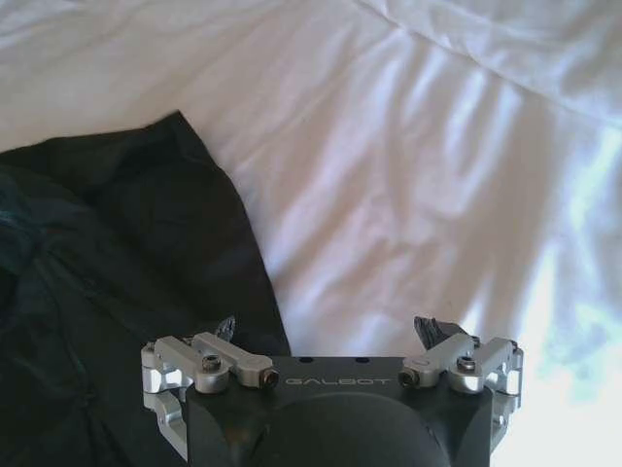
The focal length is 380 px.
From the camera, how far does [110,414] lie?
0.274 m

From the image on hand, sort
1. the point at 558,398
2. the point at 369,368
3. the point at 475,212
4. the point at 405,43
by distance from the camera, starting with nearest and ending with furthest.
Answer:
the point at 369,368
the point at 558,398
the point at 475,212
the point at 405,43

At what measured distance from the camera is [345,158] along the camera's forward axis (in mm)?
345

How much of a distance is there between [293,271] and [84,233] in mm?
193

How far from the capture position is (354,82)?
392 millimetres

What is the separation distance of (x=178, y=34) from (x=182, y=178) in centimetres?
31.4

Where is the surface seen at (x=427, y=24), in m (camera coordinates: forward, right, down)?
(0.404, 0.130, -0.226)

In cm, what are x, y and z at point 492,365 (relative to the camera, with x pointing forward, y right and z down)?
(12.9, 6.4, 4.4)

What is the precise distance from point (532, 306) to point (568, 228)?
6.4 cm

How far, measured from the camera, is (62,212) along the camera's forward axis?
336 millimetres

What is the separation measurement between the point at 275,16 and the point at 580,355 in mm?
492

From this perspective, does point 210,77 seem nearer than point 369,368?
No

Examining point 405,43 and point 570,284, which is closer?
point 570,284

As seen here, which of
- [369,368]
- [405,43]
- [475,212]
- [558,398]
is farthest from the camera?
[405,43]

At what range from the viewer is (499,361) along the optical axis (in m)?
0.135

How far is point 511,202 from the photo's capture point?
0.909 ft

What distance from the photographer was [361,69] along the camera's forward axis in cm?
39.9

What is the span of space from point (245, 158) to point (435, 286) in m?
0.221

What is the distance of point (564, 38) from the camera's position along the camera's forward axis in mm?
339

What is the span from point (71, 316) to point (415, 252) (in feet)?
0.928

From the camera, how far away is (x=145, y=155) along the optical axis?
1.268 ft

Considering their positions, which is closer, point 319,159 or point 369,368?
point 369,368

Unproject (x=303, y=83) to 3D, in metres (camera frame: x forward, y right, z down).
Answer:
(0.413, -0.002, -0.166)
